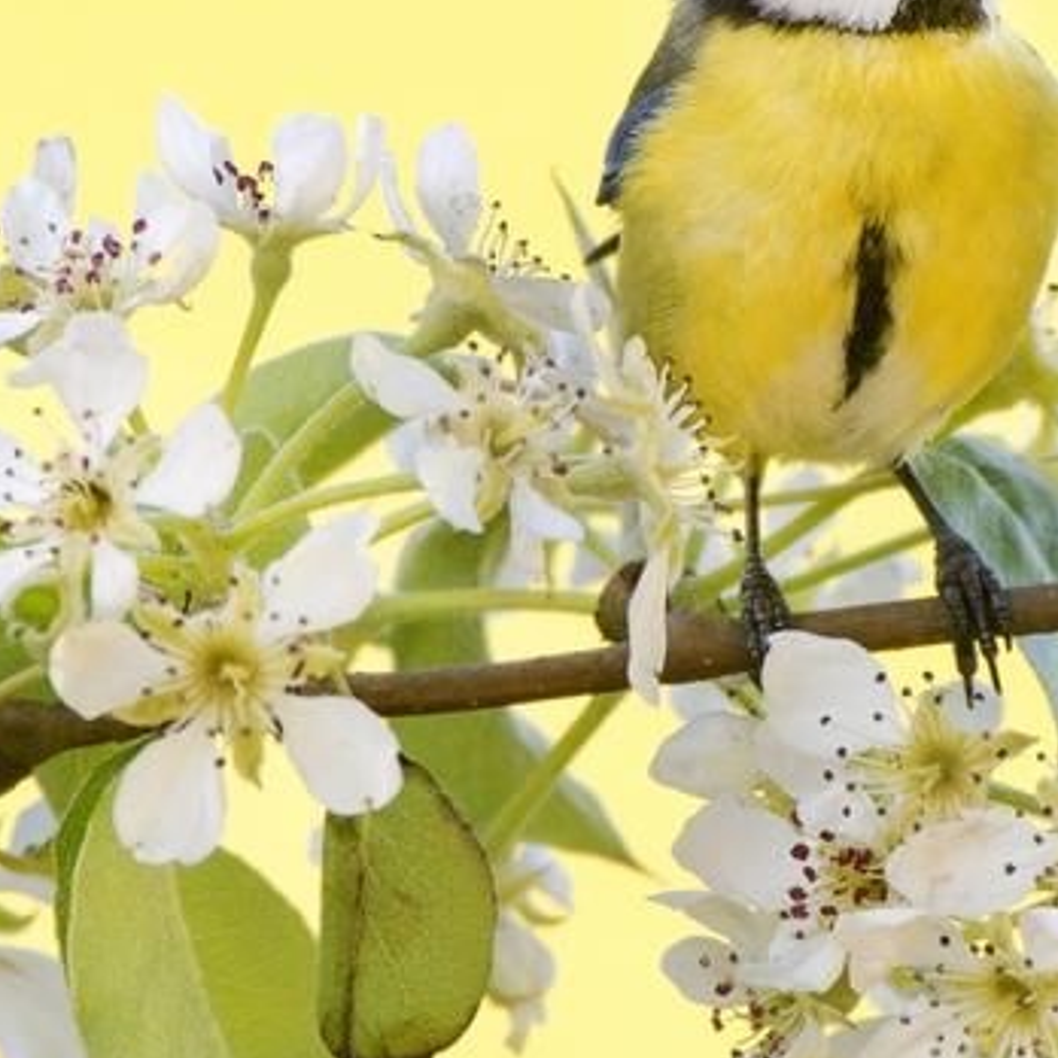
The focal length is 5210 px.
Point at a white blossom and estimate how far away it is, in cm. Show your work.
Position in the image: (235, 694)
Opposite edges: (110, 801), (372, 603)
Size in the image = sqrt((372 - 110)^2 + (801 - 603)^2) = 328 px
True size ≈ 3.2 cm
Depth = focal length * true size / size in the image = 5210 * 3.2 / 328 = 50.8 cm
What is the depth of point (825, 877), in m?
0.53
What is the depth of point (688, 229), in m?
0.64
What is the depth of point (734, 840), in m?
0.53
